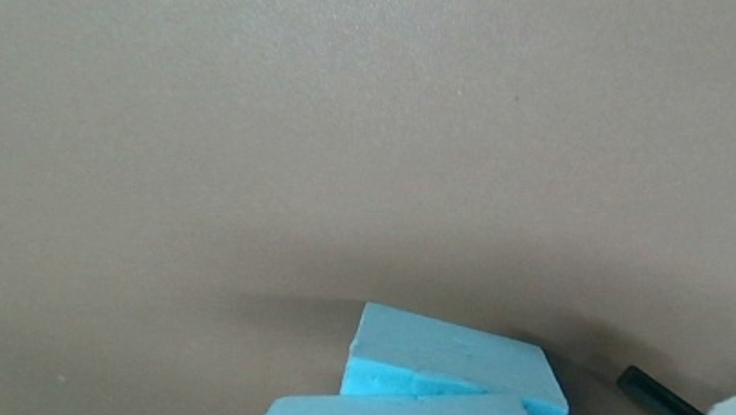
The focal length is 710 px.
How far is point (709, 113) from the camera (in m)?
0.222
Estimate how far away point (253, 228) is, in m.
0.231
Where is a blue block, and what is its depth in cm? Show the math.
Pixel: (406, 354)
Edges: (353, 344), (568, 407)
Size in pixels = sqrt((568 - 353)^2 + (407 - 344)^2) = 224 px
Actual size: about 5.9 cm
Depth = focal length * actual size / size in pixels = 710 * 5.9 / 224 = 18.7 cm
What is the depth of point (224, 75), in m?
0.219
